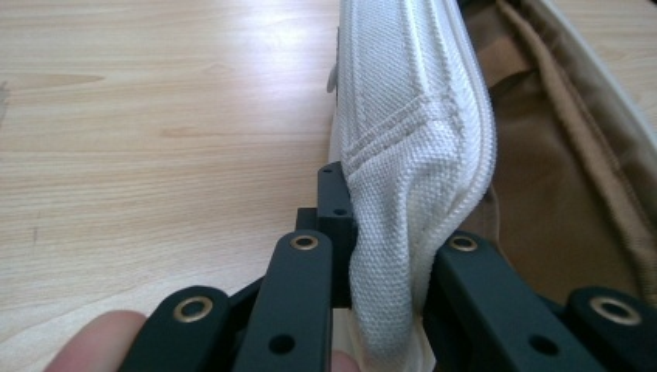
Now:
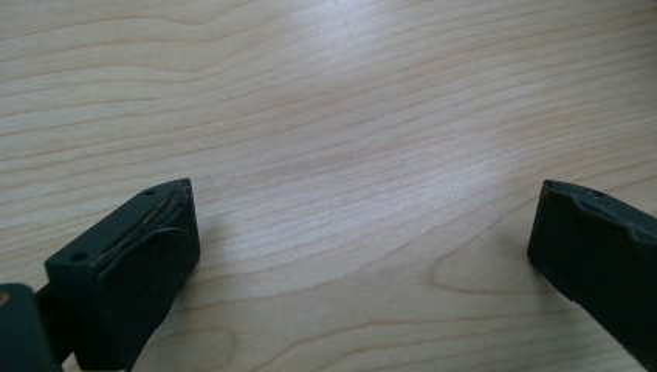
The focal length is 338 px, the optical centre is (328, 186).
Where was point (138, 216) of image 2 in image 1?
on the gripper
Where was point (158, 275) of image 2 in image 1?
on the gripper
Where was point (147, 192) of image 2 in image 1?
on the gripper
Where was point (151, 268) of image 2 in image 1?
on the gripper
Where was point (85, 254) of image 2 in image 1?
on the gripper
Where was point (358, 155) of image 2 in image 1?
out of view
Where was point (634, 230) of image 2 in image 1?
on the gripper
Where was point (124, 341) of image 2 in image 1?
on the gripper
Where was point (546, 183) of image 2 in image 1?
on the gripper
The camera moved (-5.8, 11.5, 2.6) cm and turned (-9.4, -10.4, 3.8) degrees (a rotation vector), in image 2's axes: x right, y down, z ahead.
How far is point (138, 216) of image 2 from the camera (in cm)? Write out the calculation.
Match in image 1: it moves with the camera, so can't triangulate
Depth by eye ≈ 6.5 cm
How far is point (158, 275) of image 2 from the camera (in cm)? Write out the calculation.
Match in image 1: it moves with the camera, so can't triangulate
Depth by eye ≈ 6.9 cm
